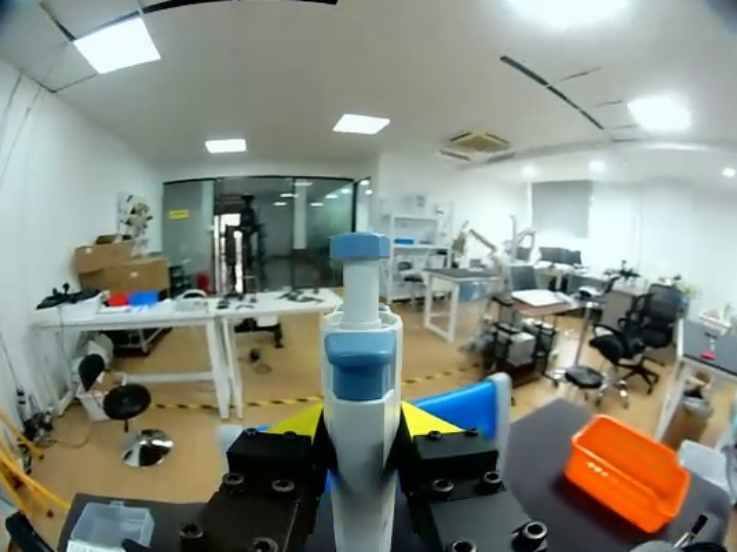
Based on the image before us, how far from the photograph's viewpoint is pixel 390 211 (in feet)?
16.253

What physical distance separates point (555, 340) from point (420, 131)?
10.352ft

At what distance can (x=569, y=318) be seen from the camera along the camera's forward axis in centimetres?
388.5

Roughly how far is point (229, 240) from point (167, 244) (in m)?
3.228

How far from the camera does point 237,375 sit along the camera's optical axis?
2.012 metres

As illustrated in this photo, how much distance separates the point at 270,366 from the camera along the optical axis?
2.434 m

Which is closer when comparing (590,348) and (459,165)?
(590,348)

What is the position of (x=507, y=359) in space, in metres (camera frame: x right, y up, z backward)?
(1.281, -0.749, -2.389)

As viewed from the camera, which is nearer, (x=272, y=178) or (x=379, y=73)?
(x=379, y=73)

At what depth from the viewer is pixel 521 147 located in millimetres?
3747

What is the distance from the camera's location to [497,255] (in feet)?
8.622

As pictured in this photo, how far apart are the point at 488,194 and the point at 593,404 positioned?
4708mm

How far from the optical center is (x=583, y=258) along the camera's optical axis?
4471 mm

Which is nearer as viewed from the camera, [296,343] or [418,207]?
[296,343]

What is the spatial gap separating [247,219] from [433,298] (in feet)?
10.882

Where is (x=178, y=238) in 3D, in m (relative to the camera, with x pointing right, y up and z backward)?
(-3.701, 0.792, -4.837)

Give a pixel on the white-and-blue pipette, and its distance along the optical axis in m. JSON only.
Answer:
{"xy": [360, 365], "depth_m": 0.074}

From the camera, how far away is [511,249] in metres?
2.941
